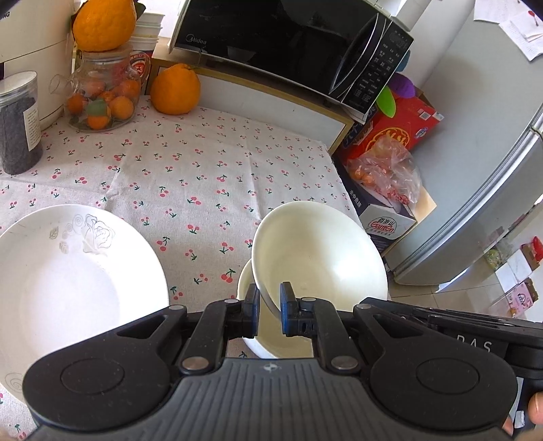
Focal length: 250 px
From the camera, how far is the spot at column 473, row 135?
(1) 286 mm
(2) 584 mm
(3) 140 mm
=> (2)
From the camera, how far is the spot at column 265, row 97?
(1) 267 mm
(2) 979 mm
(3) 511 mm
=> (3)
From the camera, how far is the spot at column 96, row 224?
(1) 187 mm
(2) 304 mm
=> (1)
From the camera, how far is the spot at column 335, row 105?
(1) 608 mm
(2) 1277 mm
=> (1)
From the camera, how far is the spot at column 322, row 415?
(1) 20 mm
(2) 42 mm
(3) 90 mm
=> (2)
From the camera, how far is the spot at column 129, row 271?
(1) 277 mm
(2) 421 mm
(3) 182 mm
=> (3)
